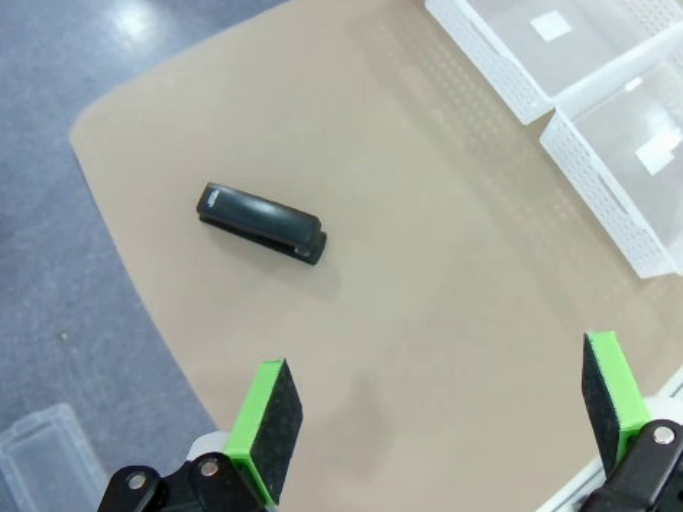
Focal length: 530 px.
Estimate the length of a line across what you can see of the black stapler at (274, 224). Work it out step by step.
Actual span: about 11.9 cm
Edge pixels: (202, 196), (324, 244)
Span in pixels = sqrt((324 - 202)^2 + (244 - 196)^2) = 131 px
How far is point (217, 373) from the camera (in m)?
0.44
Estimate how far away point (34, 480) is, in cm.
105.3
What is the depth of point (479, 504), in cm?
43.5
